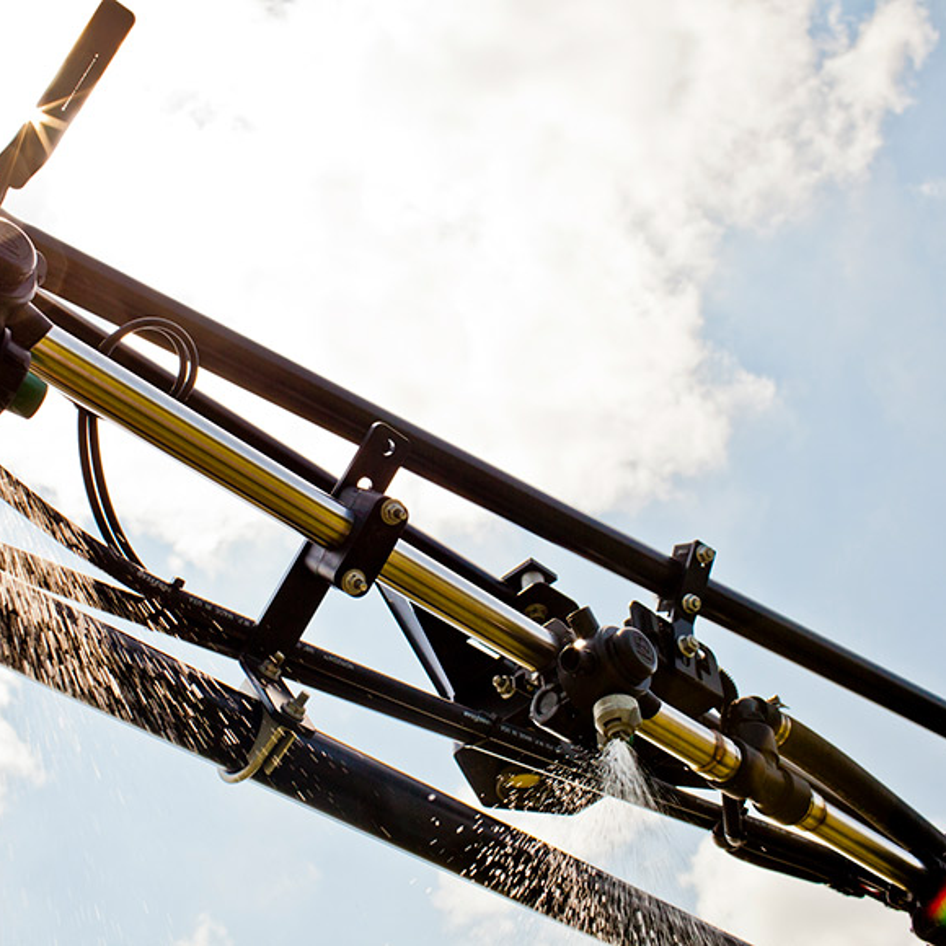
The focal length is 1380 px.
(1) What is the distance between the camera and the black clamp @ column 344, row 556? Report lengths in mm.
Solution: ~972 millimetres
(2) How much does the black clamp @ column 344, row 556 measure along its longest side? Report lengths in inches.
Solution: ~7.9 inches
